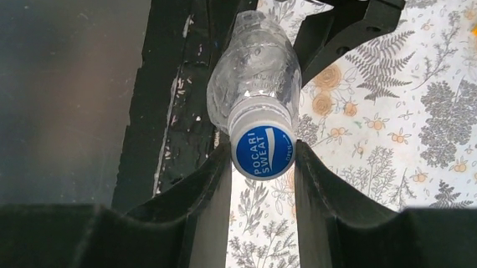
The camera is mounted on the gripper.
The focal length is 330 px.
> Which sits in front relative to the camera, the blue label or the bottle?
The blue label
